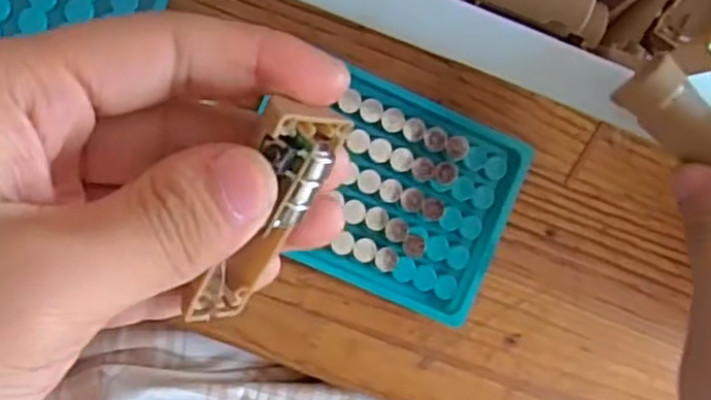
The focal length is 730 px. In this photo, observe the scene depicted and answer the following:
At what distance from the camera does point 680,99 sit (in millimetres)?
234

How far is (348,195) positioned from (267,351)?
8.4 cm

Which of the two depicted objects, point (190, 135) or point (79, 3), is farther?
point (79, 3)

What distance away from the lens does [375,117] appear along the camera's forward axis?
34.6cm

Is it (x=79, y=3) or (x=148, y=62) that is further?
(x=79, y=3)

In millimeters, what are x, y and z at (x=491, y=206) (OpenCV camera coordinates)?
(64, 2, 369)

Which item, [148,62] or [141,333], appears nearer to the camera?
[148,62]

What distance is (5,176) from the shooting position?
11.4 centimetres

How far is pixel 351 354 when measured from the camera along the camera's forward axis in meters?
0.37

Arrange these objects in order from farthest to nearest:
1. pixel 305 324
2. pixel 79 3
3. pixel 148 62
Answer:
pixel 305 324 → pixel 79 3 → pixel 148 62

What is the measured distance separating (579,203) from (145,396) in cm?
23.3

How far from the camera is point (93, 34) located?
0.12 meters

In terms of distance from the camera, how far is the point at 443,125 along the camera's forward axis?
0.36m

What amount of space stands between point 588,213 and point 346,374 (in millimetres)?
146

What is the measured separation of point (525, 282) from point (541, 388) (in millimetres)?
53

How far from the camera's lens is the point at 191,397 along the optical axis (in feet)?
1.19

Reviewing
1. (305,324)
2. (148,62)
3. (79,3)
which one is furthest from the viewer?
(305,324)

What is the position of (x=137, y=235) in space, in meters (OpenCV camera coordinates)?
(-0.036, 0.006, 0.118)

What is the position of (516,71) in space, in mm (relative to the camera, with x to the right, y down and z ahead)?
(51, -43, 243)

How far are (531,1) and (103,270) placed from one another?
0.662 feet

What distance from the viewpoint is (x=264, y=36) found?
135 millimetres

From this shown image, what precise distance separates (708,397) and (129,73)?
18.1 centimetres

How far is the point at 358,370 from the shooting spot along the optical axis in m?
0.37
